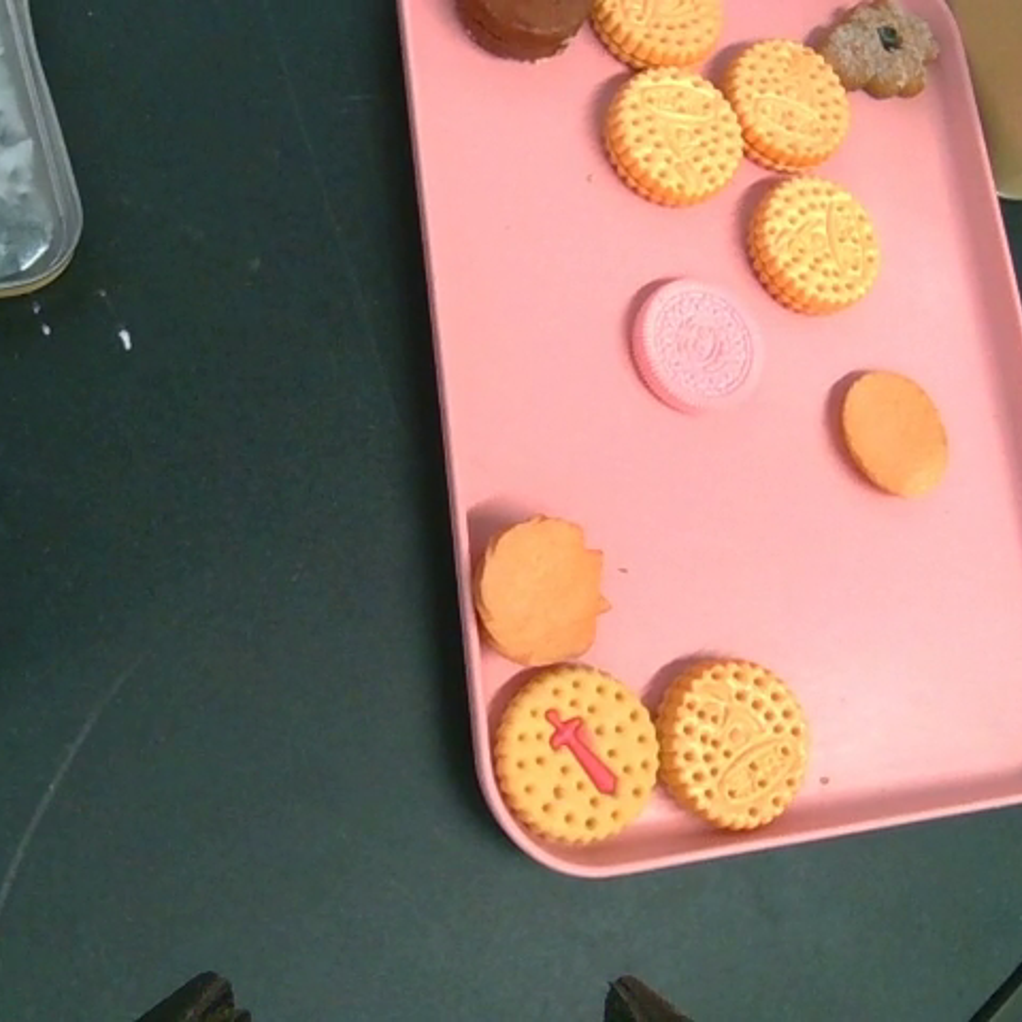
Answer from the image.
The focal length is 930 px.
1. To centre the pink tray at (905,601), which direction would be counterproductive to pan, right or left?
left
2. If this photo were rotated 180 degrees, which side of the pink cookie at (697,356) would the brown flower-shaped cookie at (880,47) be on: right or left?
left
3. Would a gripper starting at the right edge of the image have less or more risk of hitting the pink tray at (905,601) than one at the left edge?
more
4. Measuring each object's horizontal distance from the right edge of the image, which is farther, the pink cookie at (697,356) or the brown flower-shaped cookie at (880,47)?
the pink cookie
